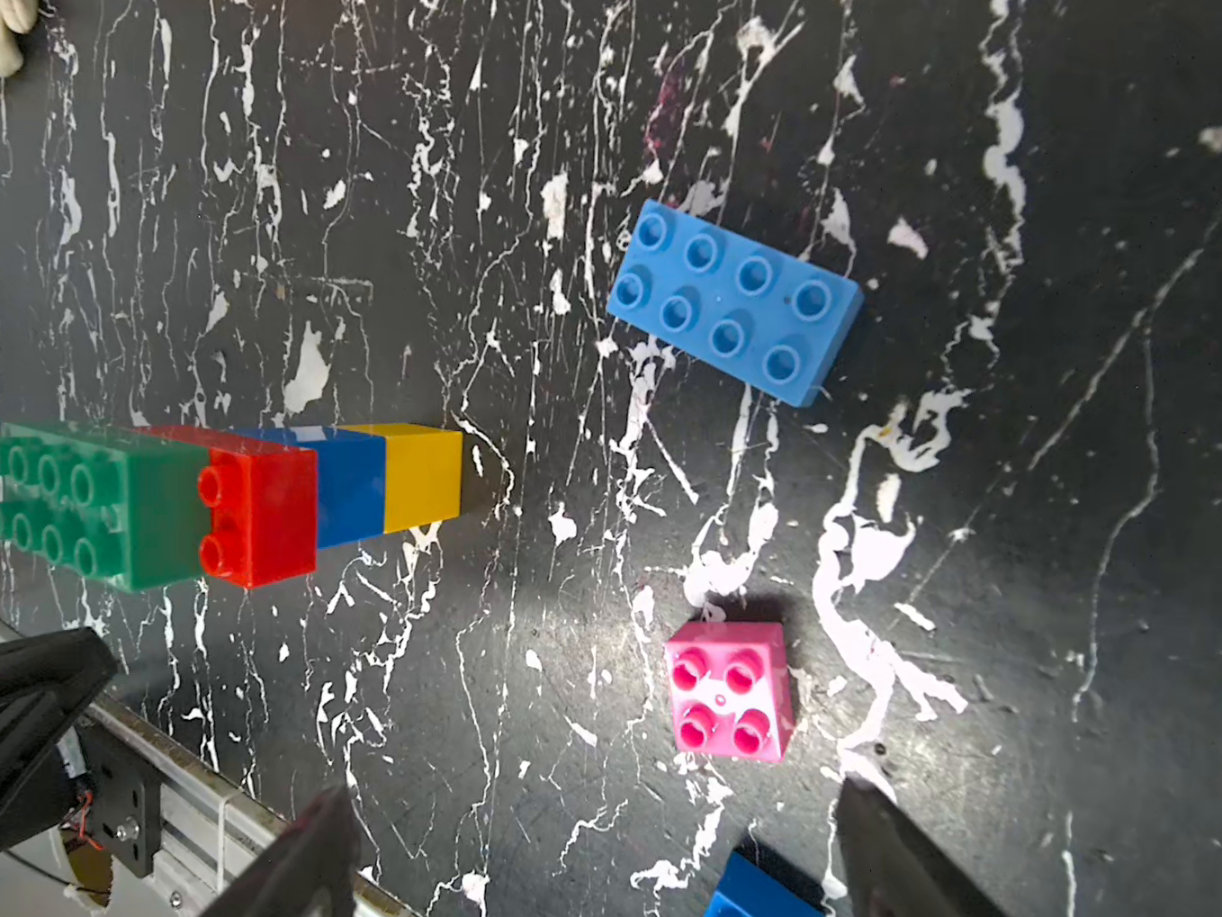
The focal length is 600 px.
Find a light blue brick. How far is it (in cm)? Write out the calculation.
Pixel: (738, 304)
Endpoints: (622, 262), (840, 351)
Size in the image = √((840 − 622)² + (351 − 262)²) = 235 px
Actual size ≈ 6.5 cm
Depth = focal length × actual size / size in the image = 600 × 6.5 / 235 = 16.6 cm
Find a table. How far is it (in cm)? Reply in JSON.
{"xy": [1165, 484], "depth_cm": 13.8}
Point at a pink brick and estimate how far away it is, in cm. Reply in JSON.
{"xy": [729, 691], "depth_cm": 17.2}
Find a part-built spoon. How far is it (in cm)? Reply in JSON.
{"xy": [220, 502], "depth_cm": 14.8}
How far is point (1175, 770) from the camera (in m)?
0.14
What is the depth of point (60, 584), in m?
0.42
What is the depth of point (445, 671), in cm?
25.0
